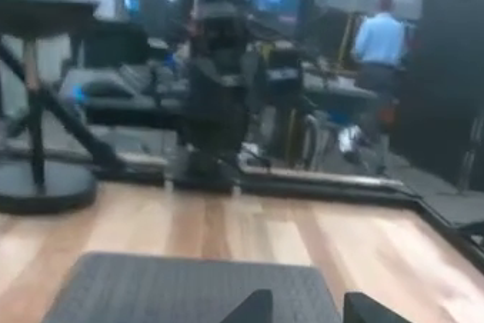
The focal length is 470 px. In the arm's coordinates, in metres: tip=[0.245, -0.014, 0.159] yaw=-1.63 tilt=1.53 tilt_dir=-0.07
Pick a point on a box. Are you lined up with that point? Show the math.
Box: pixel (306, 319)
Spot straight below the gripper: below the image
Offset right in the image ≈ 0.042 m
Offset up in the image ≈ 0.189 m
Image right, in the arm's axes = (cos(yaw), sin(yaw)) = (cos(-1.63), sin(-1.63)) = (-0.059, -0.998)
Image up, in the arm's axes = (-sin(yaw), cos(yaw)) = (0.998, -0.059)
Move = offset right × image right + offset up × image up = 0.042 × (-0.059, -0.998) + 0.189 × (0.998, -0.059) = (0.186, -0.053) m
Goal = tip + move = (0.245, -0.014) + (0.186, -0.053) = (0.431, -0.067) m
Length of the move = √(0.186² + (-0.053)²) = 0.193 m
Lined up (within 0.02 m)? 0.193 ≥ 0.02, so no
